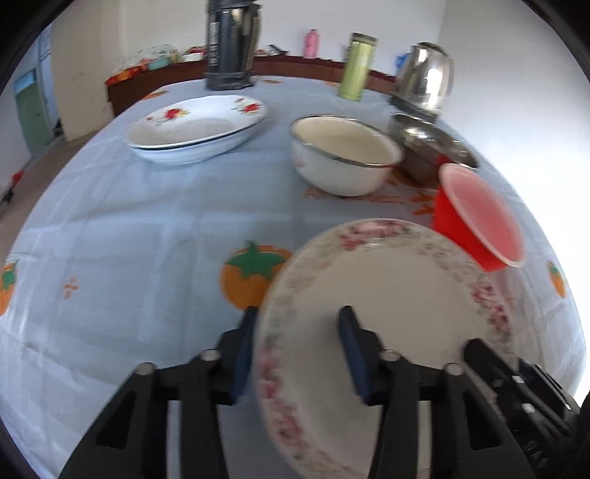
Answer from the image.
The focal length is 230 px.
**Question:** Say whether the spot at [370, 273] sits closer to the lens than the spot at [266, 139] does. Yes or no?
**Answer:** Yes

**Question:** Can you tell me which is farther away, the spot at [288, 158] or the spot at [152, 204]?
**Answer:** The spot at [288, 158]

**Question:** Say the depth of the spot at [179, 79]. I need it in m.
**Answer:** Approximately 1.481 m

**Question:** The spot at [285, 350] closer than 0.05 m to the lens? Yes or no?
**Answer:** No

